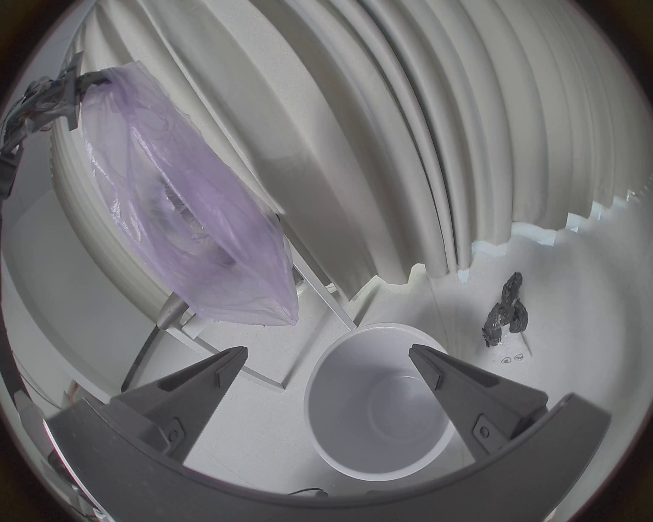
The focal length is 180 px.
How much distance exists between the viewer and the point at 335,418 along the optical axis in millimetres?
260

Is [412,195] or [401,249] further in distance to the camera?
[401,249]

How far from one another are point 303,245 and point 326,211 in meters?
0.121

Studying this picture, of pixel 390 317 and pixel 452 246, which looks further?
pixel 390 317

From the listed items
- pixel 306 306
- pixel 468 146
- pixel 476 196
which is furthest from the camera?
pixel 306 306

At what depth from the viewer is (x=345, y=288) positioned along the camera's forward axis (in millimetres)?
621

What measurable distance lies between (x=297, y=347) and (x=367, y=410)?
1.164 feet

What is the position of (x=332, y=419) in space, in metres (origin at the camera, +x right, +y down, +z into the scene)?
(0.011, 0.285, 0.252)

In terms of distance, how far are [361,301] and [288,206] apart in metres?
0.424

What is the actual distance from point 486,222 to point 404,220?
0.285m

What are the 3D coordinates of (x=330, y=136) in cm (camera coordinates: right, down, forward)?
(0.7, -27.1, 33.3)

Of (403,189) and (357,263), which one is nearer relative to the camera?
(403,189)

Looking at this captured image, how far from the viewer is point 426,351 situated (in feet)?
0.251

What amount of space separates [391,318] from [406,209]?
334 millimetres

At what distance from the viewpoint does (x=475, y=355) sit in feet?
1.033

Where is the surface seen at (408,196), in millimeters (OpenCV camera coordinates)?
(195, -154, 381)

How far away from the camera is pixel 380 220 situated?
0.423m

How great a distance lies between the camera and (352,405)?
0.315m

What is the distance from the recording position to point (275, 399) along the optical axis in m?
0.494

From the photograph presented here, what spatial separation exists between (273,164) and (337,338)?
0.564 m

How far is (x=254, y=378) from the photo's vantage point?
445 mm

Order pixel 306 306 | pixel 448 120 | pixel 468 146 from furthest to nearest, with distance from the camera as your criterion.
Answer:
1. pixel 306 306
2. pixel 468 146
3. pixel 448 120

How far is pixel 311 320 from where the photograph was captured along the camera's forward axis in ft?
2.314
